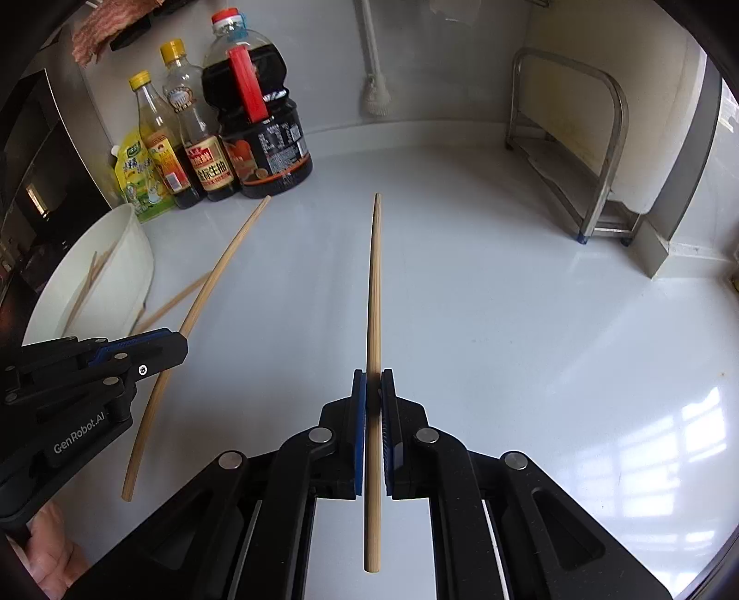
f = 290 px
How far would I have to move to get from the spot at pixel <275, 173> to the spot at pixel <484, 211> in a straight line? (Unit: millimetres) Roughly is fine. Answer: 241
How much distance separates the camera from the spot at pixel <484, 211>? (Unit: millimetres) Roughly is fine. Answer: 255
Does the camera see the spot at pixel <228, 374> at a greater distance than the spot at pixel <275, 173>? Answer: no
Does the spot at pixel <271, 387> appear deeper in the image than the spot at pixel <415, 207>? Answer: no
Say whether the spot at pixel <242, 117> is located less than 100 millimeters from the camera that shot this. Answer: no
does the spot at pixel <159, 311> sit further than 500 millimeters away from the lens Answer: no
how far apart the spot at pixel <415, 207> and the spot at pixel <228, 374>
(Unit: millimetres) Roughly is fine. Answer: 228
